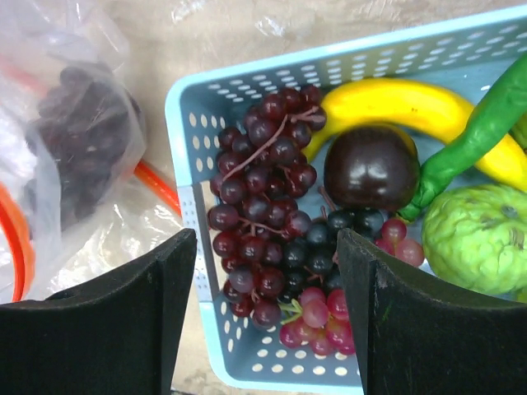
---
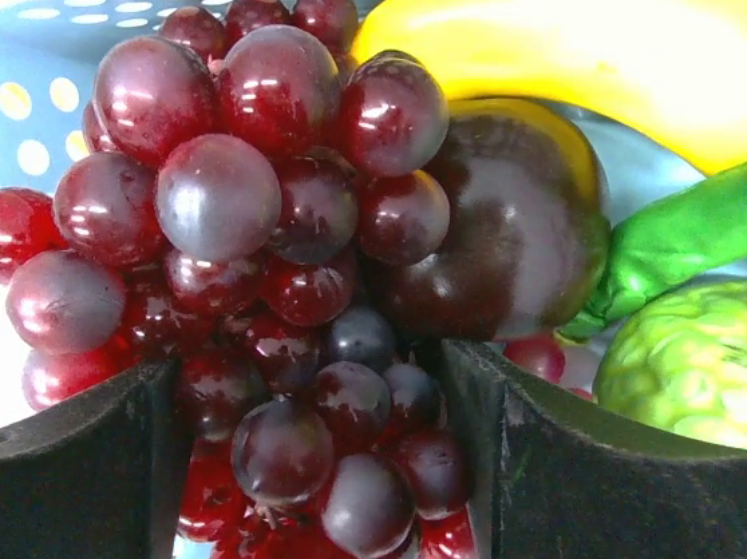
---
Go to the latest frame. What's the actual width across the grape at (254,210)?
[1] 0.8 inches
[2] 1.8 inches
1
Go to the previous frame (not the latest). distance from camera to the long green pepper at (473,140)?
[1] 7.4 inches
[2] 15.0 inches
1
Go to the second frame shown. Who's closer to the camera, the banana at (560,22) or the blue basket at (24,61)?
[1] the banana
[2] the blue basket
1
